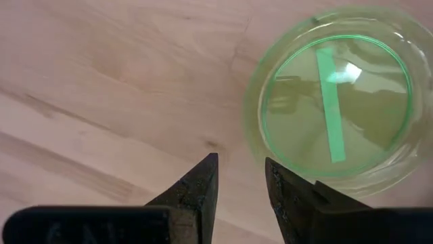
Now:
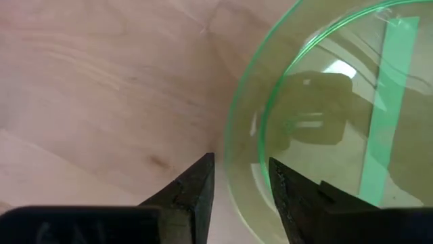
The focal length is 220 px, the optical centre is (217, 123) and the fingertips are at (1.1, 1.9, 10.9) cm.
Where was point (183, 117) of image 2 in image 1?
[221, 115]
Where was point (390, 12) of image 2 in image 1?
[316, 46]
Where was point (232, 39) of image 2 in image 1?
[242, 72]
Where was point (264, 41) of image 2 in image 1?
[256, 69]
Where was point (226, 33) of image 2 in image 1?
[239, 69]
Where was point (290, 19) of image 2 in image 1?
[268, 56]
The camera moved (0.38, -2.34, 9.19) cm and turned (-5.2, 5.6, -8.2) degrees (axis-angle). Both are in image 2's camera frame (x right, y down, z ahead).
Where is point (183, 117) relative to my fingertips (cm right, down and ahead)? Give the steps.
In image 1: (221, 115)
Lens distortion: small
Corrected for the turn = (221, 115) rotated by (5.2, -5.6, 8.2) degrees = (202, 94)
Shift in y = 94 − 117 = -23 px
Pixels from centre = 94 − 123 = -29 px
Depth = (focal length × move down − pixels from centre × move ahead) / shift = (220 × (-2.34) − (-29) × 9.19) / (-23) = (-514.8 − (-266.51)) / (-23) = -248.29 / (-23) = 10.8 cm
Right of the camera = (x − centre x) × depth / focal length = (183 − 217) × 10.8 / 220 = -1.7 cm
Down from the camera = (y − centre y) × depth / focal length = (117 − 123) × 10.8 / 220 = -0.3 cm
Offset = (right, down, depth) − fingertips = (-1.7, -0.3, 10.8) − (1.1, 1.9, 10.9) = (-2.8, -2.2, -0.1) cm
If I closed now, would that point be between the fingertips? no
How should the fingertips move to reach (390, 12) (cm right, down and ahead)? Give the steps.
In image 1: (316, 46)
Lens distortion: small
Corrected for the turn = (316, 46) rotated by (5.2, -5.6, 8.2) degrees = (305, 40)
Shift in x = 305 − 390 = -85 px
Pixels from centre = 305 − 217 = 88 px
Depth = (focal length × move right − pixels from centre × move ahead) / shift = (220 × 0.38 − 88 × 9.19) / (-85) = (83.6 − 808.72) / (-85) = -725.12 / (-85) = 8.5 cm
Right of the camera = (x − centre x) × depth / focal length = (390 − 217) × 8.5 / 220 = 6.7 cm
Down from the camera = (y − centre y) × depth / focal length = (12 − 123) × 8.5 / 220 = -4.3 cm
Offset = (right, down, depth) − fingertips = (6.7, -4.3, 8.5) − (1.1, 1.9, 10.9) = (5.6, -6.2, -2.4) cm
If I closed now, would that point be between the fingertips? no
